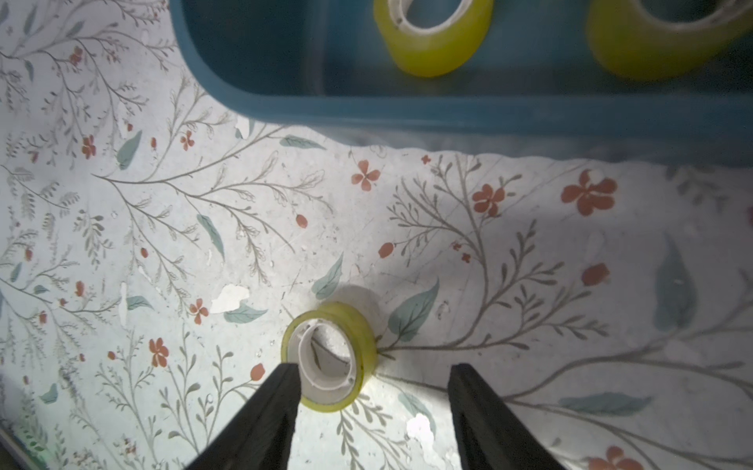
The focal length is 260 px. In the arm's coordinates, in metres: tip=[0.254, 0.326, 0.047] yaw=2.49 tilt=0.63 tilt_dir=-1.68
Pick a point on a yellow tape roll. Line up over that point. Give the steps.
Yellow tape roll: pixel (328, 394)
Spot straight below the gripper: (398, 349)
Offset right in the image ≈ -0.032 m
Offset up in the image ≈ -0.021 m
Image right, in the arm's axes = (cos(yaw), sin(yaw)) = (cos(2.49), sin(2.49)) = (-0.795, 0.606)
Image up, in the arm's axes = (-sin(yaw), cos(yaw)) = (-0.606, -0.795)
Move = offset right * image right + offset up * image up = -0.032 * (-0.795, 0.606) + (-0.021) * (-0.606, -0.795) = (0.038, -0.003) m
Goal = tip + move = (0.254, 0.326) + (0.038, -0.003) = (0.292, 0.323) m
Length of the move = sqrt(0.038^2 + (-0.003)^2) = 0.038 m
Lined up to begin with (within 0.02 m)? 0.038 >= 0.02, so no
